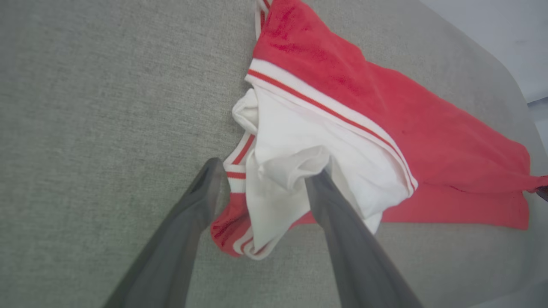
pixel (161,14) camera distance:
15cm
pixel (497,87) depth value:
38cm
true distance pixel (37,187) to pixel (352,220):
15cm
nearer to lens (pixel (86,102) / pixel (428,246)):
pixel (86,102)
